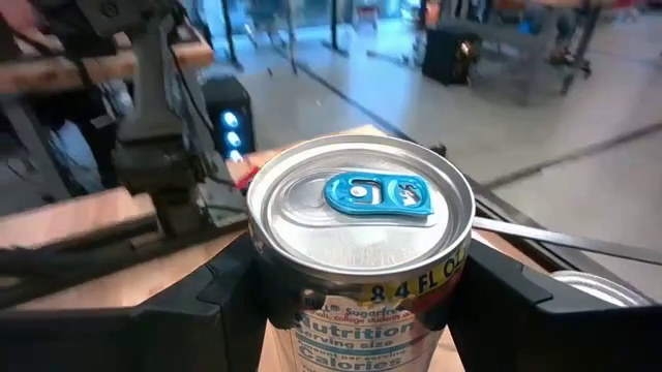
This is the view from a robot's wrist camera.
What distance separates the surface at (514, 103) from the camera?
283.0 cm.
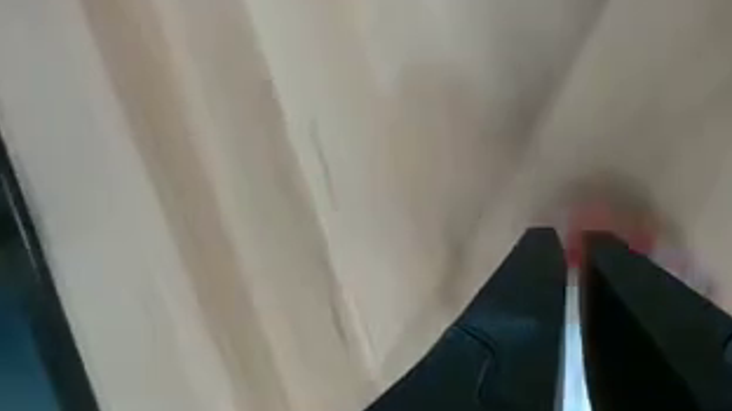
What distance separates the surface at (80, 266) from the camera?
41.2 cm.
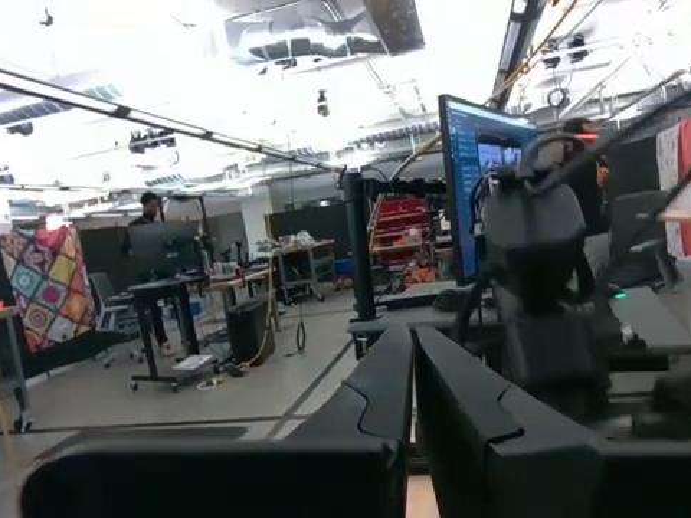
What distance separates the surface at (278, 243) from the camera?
572.9 cm.
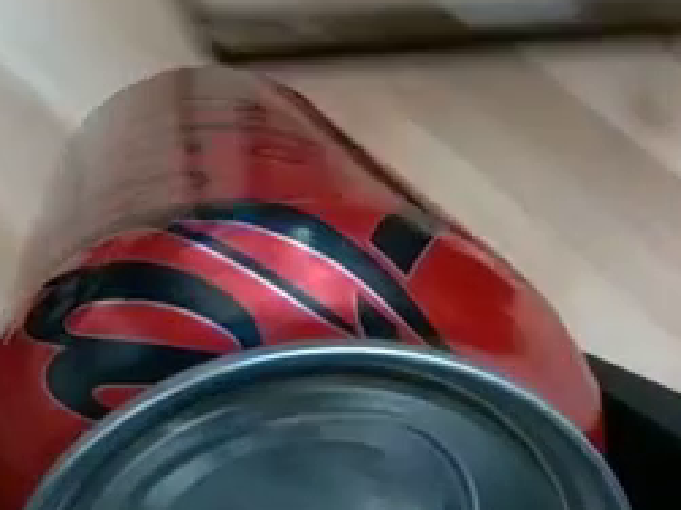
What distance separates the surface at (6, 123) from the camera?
34.3 cm.
